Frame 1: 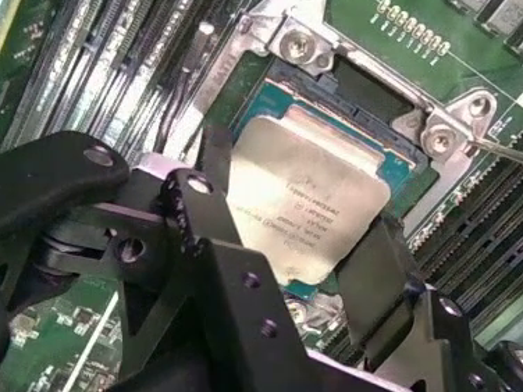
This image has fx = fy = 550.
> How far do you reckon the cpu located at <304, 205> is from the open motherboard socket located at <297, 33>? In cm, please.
Roughly 4.3 cm in a straight line.
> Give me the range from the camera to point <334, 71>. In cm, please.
The camera is 14.6 cm from point <334, 71>.
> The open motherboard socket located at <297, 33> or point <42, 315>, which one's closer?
Looks like the open motherboard socket located at <297, 33>.
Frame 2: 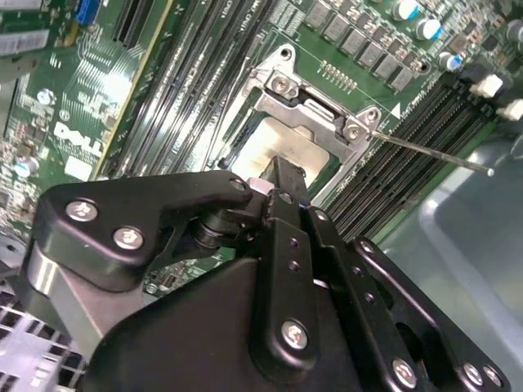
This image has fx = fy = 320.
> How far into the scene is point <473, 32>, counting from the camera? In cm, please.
I'd say 15.4 cm.
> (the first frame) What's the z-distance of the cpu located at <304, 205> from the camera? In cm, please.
Roughly 14.5 cm.
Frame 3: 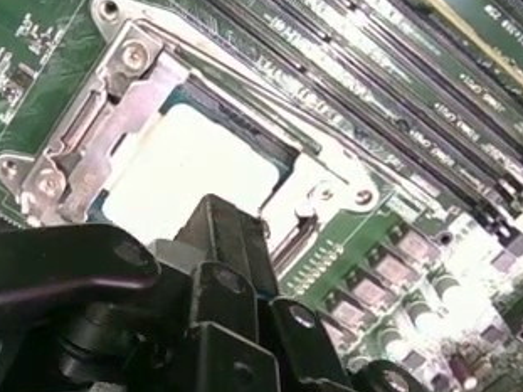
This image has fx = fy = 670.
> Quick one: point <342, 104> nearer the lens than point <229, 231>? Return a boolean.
False
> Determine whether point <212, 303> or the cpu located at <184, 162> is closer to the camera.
Point <212, 303> is closer to the camera.
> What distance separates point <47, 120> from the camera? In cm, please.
Estimated at 19.6 cm.
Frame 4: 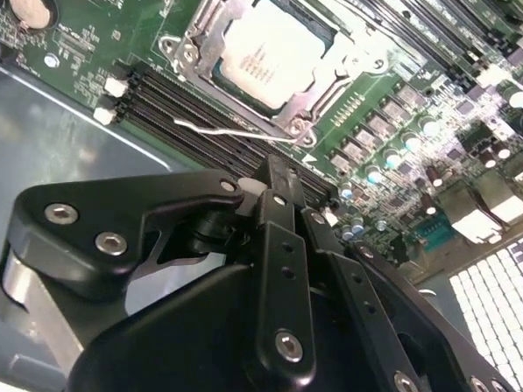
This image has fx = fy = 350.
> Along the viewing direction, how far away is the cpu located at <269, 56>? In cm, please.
Close to 17.4 cm.
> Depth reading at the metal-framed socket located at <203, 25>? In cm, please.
The metal-framed socket located at <203, 25> sits about 16.9 cm away.
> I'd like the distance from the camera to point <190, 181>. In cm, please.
Approximately 10.2 cm.
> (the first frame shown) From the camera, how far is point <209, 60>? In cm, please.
14.5 cm.
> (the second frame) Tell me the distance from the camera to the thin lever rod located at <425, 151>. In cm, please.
Looks like 13.4 cm.
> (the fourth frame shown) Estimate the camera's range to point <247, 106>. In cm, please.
It's 19.6 cm away.
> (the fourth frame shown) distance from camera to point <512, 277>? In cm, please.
About 18.7 cm.
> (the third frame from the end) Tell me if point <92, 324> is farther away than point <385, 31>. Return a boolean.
False
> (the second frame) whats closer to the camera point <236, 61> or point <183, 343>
Point <183, 343>, I think.
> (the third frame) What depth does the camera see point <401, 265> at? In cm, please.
22.0 cm, roughly.
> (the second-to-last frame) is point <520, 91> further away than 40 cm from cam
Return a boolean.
False
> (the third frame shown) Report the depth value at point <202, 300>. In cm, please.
I'd estimate 11.4 cm.
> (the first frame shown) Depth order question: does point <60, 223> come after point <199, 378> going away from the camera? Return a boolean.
True
